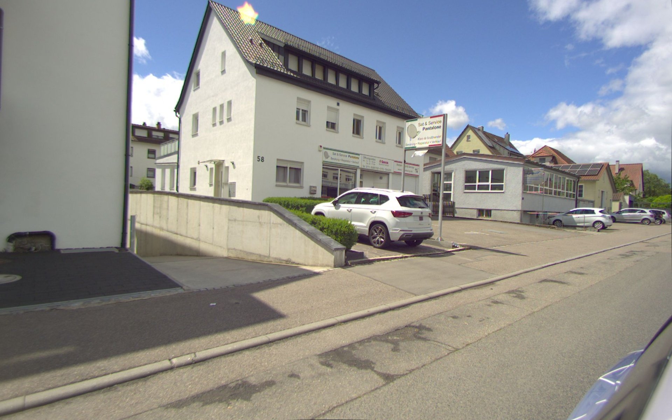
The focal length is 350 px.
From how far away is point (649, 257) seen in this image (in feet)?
35.4

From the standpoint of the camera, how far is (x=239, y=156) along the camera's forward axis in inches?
704

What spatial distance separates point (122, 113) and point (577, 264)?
1266 centimetres

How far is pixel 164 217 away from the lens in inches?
664

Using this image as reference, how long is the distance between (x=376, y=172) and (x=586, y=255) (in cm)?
1428

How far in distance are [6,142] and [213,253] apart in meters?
6.22

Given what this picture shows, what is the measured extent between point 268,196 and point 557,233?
14.5 metres

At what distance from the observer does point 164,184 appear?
28.3 meters

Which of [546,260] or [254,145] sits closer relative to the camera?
[546,260]

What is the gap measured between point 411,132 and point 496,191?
58.5 feet

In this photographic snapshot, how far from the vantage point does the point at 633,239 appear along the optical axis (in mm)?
16980

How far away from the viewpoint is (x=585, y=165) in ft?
133

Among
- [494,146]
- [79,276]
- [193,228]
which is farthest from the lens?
[494,146]

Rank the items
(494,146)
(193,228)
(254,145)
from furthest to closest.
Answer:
1. (494,146)
2. (254,145)
3. (193,228)

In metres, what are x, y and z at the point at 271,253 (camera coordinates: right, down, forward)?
(-1.63, 1.25, 9.37)

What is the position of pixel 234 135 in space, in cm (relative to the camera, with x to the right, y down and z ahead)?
(-512, -361, 1838)

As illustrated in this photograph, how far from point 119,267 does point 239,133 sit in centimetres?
1220

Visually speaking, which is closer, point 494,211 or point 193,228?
point 193,228

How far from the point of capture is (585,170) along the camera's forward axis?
38997 mm

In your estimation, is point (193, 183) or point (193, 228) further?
point (193, 183)

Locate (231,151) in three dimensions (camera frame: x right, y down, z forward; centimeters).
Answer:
(-533, -279, 1855)

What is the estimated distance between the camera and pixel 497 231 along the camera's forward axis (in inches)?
630

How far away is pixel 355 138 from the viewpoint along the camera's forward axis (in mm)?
21233
